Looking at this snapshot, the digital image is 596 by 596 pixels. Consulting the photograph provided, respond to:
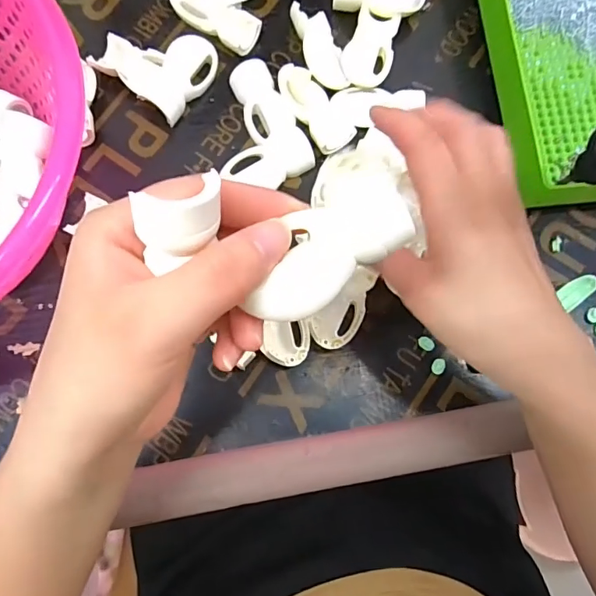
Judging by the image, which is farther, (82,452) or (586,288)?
(586,288)

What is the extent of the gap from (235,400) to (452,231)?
16.8 centimetres

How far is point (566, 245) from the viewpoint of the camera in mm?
337

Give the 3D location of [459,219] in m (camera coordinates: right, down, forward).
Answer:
(0.071, -0.034, 0.216)

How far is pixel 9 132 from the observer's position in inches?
11.91

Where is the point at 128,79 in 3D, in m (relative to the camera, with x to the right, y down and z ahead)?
(-0.121, -0.153, 0.338)

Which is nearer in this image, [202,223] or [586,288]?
[202,223]

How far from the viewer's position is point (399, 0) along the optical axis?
366mm

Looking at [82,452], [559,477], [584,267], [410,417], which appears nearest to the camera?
[82,452]

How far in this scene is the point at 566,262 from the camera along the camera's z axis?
33.7 cm

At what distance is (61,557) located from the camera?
179 mm

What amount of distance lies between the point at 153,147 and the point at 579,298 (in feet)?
1.02

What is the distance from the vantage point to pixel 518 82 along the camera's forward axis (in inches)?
12.83

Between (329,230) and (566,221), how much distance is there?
25.6 centimetres

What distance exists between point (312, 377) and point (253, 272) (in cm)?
16.8

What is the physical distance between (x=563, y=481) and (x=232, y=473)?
0.19 m

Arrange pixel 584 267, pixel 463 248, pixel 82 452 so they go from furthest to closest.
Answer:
pixel 584 267 → pixel 463 248 → pixel 82 452

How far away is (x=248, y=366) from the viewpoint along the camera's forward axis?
11.93 inches

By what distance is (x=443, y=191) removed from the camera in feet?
0.72

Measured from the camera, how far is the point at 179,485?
0.882 ft

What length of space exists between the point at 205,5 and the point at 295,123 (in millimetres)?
112

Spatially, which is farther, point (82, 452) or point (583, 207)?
point (583, 207)

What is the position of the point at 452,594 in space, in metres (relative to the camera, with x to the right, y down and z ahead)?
(0.110, 0.215, 0.323)
